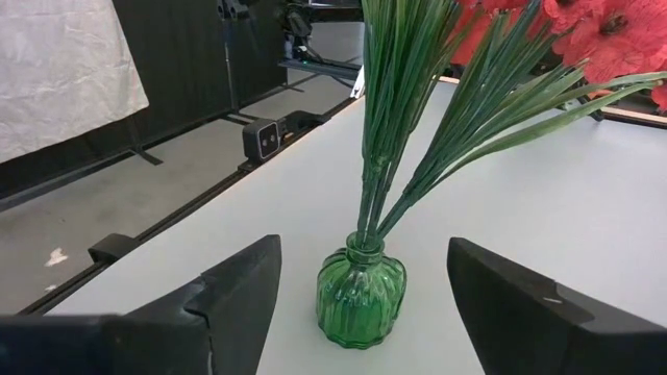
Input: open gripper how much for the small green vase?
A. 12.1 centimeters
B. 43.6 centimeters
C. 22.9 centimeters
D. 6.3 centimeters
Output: D.
